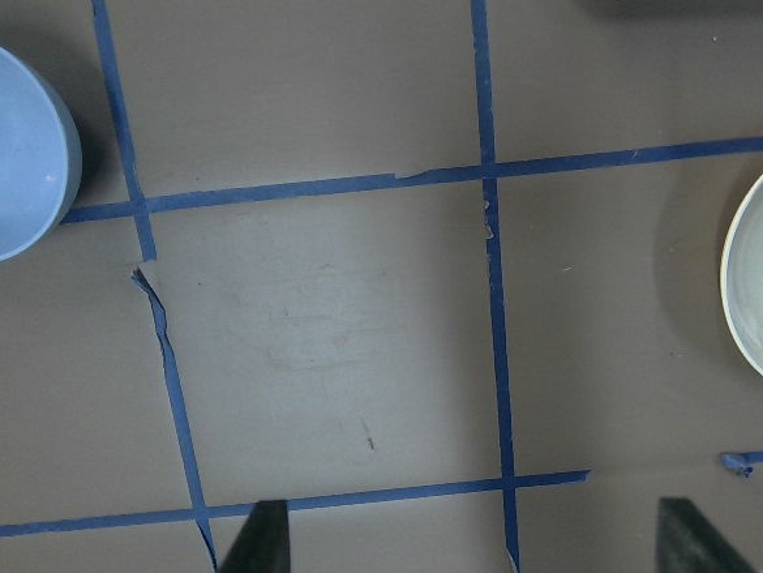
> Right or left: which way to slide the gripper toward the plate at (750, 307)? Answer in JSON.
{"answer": "right"}
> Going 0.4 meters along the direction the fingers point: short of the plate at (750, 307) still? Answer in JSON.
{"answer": false}
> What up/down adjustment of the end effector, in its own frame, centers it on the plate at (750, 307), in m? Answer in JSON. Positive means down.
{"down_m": -0.022}
